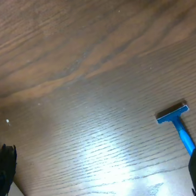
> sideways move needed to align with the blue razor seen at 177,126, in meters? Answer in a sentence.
Seen from the wrist camera, the blue razor seen at 177,126 is offset from the fingertips by 0.094 meters right.
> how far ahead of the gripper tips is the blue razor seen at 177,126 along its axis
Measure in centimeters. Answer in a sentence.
Only counting the approach direction, the blue razor seen at 177,126 is forward of the fingertip plane by 11.4 centimeters.
